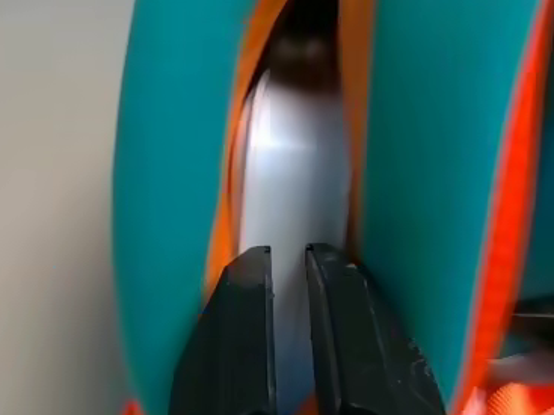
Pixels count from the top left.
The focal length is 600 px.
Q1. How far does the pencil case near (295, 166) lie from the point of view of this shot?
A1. It's roughly 13 centimeters from the lens.

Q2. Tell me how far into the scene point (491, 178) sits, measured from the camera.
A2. It's about 10 centimeters away.

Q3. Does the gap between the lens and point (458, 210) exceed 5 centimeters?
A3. yep

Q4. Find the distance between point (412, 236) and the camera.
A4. About 11 centimeters.

